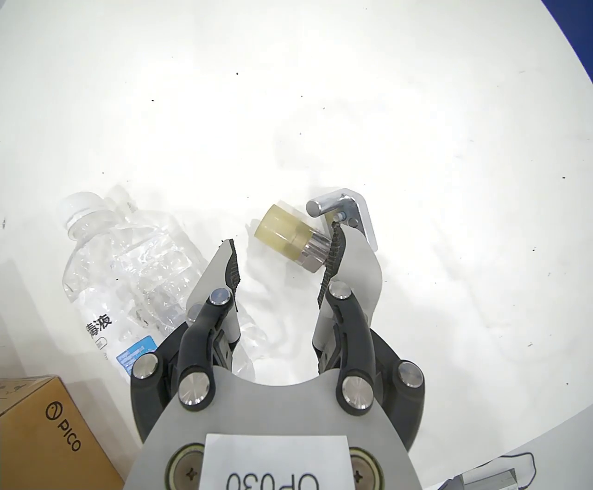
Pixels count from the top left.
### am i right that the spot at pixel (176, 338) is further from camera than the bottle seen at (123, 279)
nope

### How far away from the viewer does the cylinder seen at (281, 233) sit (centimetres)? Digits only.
13.8

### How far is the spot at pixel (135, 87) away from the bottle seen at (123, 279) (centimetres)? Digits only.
13.5

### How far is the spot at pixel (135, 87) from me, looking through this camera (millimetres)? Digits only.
153

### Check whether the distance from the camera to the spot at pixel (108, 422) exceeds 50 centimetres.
nope

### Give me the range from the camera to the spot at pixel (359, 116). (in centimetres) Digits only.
13.5

